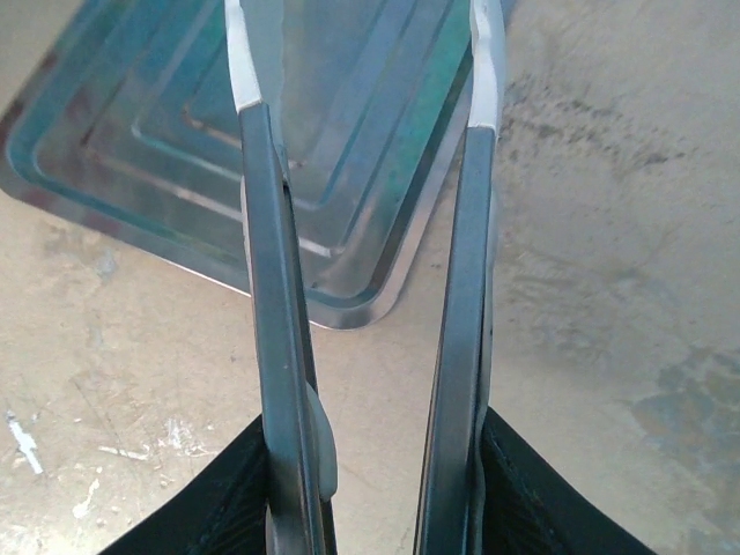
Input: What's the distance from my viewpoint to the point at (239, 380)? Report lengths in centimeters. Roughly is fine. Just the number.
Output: 26
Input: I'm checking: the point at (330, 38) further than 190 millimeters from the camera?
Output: yes
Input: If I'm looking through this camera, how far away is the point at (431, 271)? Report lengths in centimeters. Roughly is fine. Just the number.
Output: 28
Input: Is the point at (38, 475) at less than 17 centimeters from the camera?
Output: no
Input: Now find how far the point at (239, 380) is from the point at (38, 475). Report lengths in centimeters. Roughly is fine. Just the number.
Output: 11
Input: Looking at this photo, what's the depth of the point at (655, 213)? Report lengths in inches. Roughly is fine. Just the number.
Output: 12
